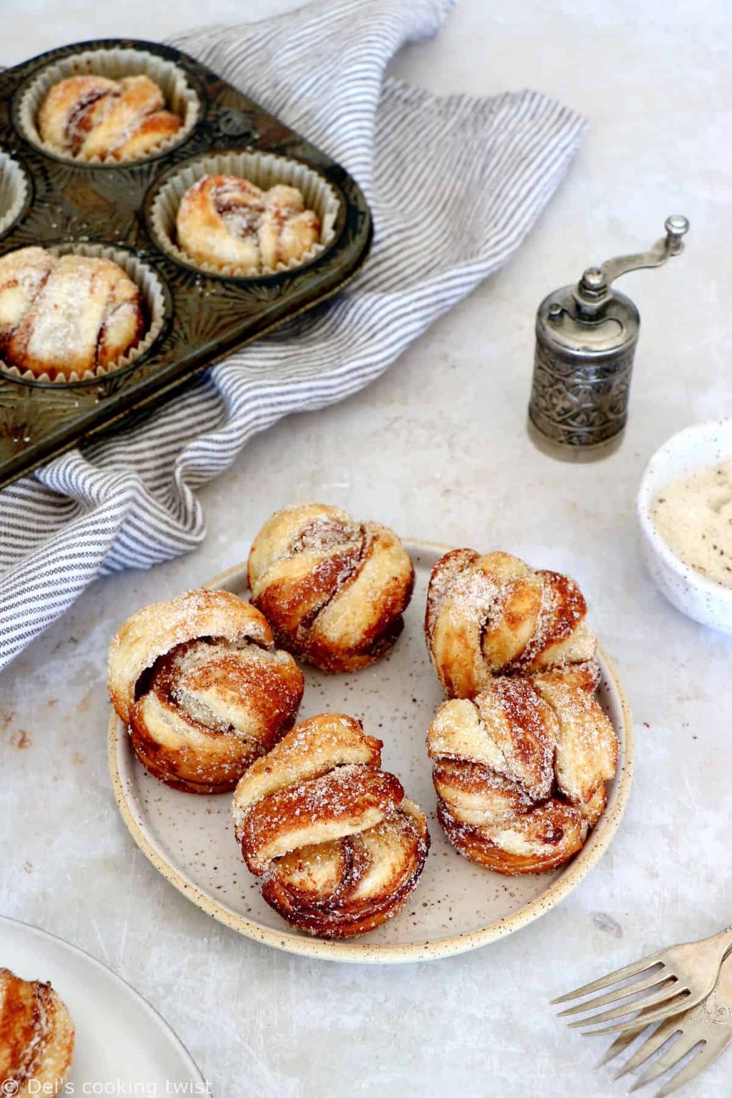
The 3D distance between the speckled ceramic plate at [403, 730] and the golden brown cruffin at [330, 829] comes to 104 millimetres.
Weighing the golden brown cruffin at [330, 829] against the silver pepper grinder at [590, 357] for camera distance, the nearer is the golden brown cruffin.
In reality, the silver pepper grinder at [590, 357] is 43 millimetres wide.
